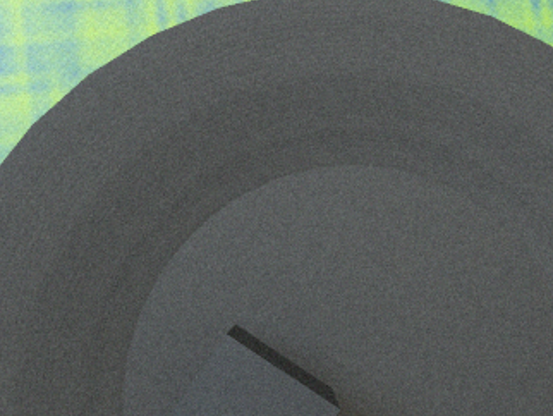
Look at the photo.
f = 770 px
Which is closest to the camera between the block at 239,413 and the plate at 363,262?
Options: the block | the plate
the block
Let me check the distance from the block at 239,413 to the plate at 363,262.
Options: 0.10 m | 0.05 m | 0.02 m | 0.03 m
0.05 m
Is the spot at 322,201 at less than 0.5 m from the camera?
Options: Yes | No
Yes
